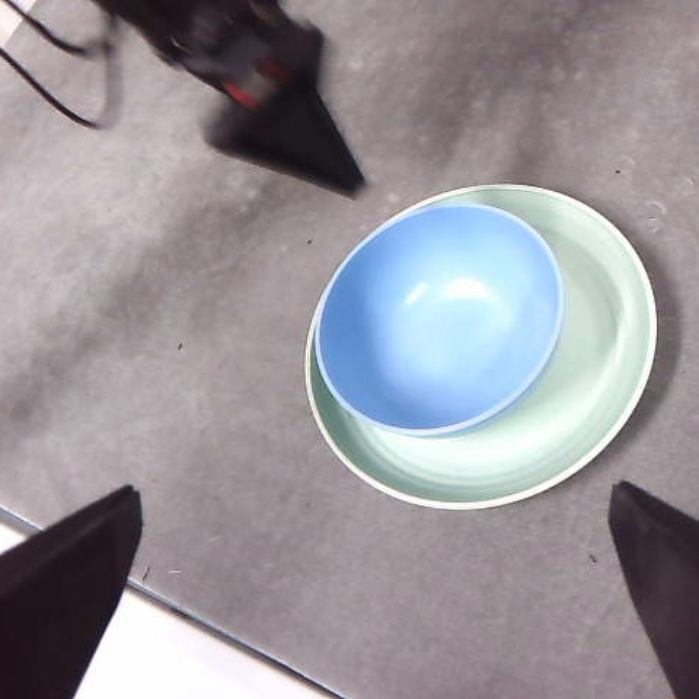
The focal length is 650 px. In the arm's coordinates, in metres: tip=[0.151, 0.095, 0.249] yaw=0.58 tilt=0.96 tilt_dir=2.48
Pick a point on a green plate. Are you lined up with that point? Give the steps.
Green plate: at (599, 363)
Where the gripper would land if lowered straight down: (582, 638)
Offset right in the picture ≈ 0.031 m
Offset up in the picture ≈ 0.134 m
Picture right, in the arm's axes = (cos(yaw), sin(yaw)) = (cos(0.58), sin(0.58)) = (0.836, 0.548)
Picture up, in the arm's axes = (-sin(yaw), cos(yaw)) = (-0.548, 0.836)
Move = offset right · picture right + offset up · picture up = 0.031 · (0.836, 0.548) + 0.134 · (-0.548, 0.836) = (-0.048, 0.129) m
Goal = tip + move = (0.151, 0.095) + (-0.048, 0.129) = (0.103, 0.224) m
Distance to move = √((-0.048)² + 0.129²) = 0.138 m
Lined up (within 0.02 m)? 0.138 ≥ 0.02, so no
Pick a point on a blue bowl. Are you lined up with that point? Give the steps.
Blue bowl: at (437, 313)
Where the gripper would land if lowered straight down: (582, 638)
Offset right in the picture ≈ -0.057 m
Offset up in the picture ≈ 0.187 m
Picture right, in the arm's axes = (cos(yaw), sin(yaw)) = (cos(0.58), sin(0.58)) = (0.836, 0.548)
Picture up, in the arm's axes = (-sin(yaw), cos(yaw)) = (-0.548, 0.836)
Move = offset right · picture right + offset up · picture up = -0.057 · (0.836, 0.548) + 0.187 · (-0.548, 0.836) = (-0.150, 0.125) m
Goal = tip + move = (0.151, 0.095) + (-0.150, 0.125) = (0.001, 0.220) m
Distance to move = √((-0.150)² + 0.125²) = 0.195 m
Lined up (within 0.02 m)? 0.195 ≥ 0.02, so no
